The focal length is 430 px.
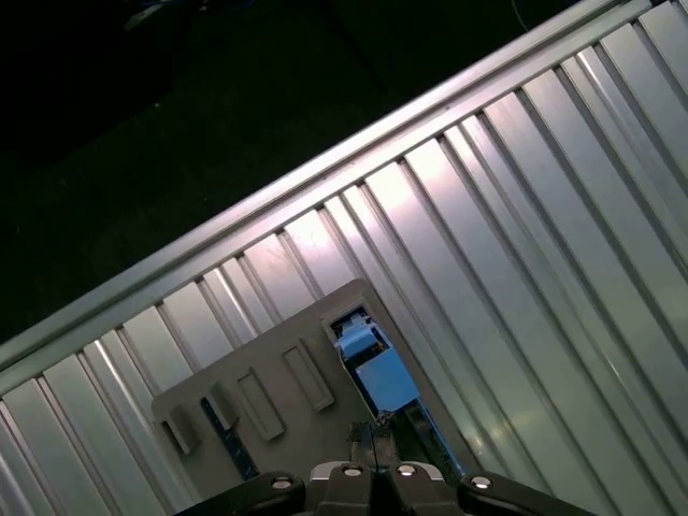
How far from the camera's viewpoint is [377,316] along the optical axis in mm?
348

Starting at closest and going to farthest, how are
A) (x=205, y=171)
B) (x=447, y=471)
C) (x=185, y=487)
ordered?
(x=447, y=471), (x=185, y=487), (x=205, y=171)

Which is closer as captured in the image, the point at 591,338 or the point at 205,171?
the point at 591,338

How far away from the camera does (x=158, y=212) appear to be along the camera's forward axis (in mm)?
1162

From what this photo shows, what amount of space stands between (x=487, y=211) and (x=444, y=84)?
11.5 cm

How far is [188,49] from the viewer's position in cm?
117.6

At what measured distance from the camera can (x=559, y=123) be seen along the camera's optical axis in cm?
36.1

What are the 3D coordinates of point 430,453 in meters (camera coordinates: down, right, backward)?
(0.091, 0.041, -0.202)

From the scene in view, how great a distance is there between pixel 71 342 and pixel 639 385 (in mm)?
478

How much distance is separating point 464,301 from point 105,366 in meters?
0.306

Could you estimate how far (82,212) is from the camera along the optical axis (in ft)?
3.819

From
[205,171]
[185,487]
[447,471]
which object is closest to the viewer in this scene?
[447,471]

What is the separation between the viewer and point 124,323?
35.5 cm

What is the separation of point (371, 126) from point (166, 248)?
0.202m

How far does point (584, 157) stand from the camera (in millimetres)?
360

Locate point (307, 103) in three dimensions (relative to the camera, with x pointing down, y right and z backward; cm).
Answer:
(-43.7, -9.9, -116.7)

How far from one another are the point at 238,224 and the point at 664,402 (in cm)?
38.9

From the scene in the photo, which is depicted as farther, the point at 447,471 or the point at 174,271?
the point at 174,271

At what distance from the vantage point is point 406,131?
0.363 m

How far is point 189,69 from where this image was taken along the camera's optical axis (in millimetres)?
1174

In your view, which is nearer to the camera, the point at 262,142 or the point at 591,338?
the point at 591,338

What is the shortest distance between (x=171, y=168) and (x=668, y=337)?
1.149 meters

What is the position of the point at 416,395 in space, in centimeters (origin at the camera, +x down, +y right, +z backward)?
(6.2, 3.4, -20.0)
